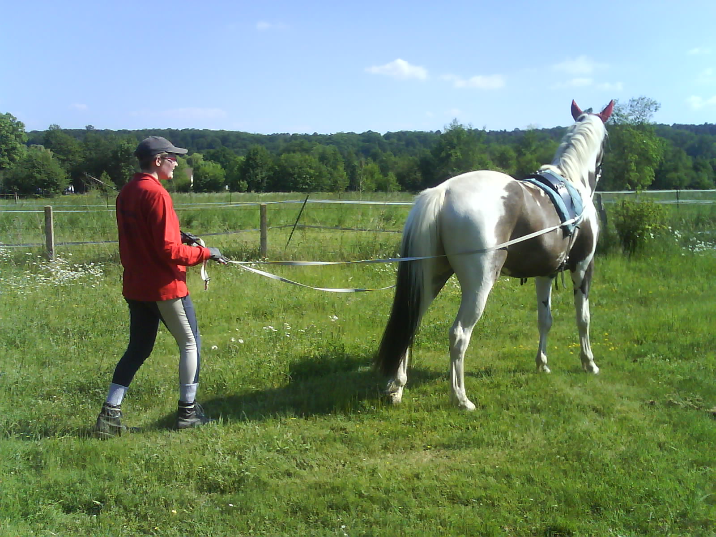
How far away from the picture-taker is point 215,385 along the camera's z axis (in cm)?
477

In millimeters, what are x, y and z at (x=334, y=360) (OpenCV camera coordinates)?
(-228, 906, 5316)

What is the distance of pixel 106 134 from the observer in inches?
880

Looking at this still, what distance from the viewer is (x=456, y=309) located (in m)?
7.21

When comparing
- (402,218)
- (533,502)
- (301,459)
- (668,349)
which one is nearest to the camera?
(533,502)

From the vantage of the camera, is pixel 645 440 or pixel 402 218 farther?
pixel 402 218

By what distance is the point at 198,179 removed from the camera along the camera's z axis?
1008 inches

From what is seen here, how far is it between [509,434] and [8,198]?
19191mm

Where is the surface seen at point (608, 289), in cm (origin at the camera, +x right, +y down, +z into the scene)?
(378, 31, 811)

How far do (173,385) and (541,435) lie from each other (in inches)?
120

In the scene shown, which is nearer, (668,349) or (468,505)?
(468,505)

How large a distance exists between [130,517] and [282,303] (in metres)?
4.61

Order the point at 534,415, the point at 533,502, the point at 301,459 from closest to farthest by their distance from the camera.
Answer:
the point at 533,502
the point at 301,459
the point at 534,415

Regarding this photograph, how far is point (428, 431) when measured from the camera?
12.8 ft

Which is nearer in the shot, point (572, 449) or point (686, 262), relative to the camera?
point (572, 449)

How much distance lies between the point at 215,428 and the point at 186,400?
293mm

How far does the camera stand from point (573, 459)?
3.40 meters

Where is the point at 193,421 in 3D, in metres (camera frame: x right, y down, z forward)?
(-1.20, 1.12, 3.91)

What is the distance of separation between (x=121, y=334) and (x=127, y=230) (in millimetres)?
2970

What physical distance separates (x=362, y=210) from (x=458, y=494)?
42.7ft

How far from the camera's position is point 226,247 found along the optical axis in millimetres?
11422

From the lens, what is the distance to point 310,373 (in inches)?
202

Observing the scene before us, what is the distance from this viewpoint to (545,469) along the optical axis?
129 inches
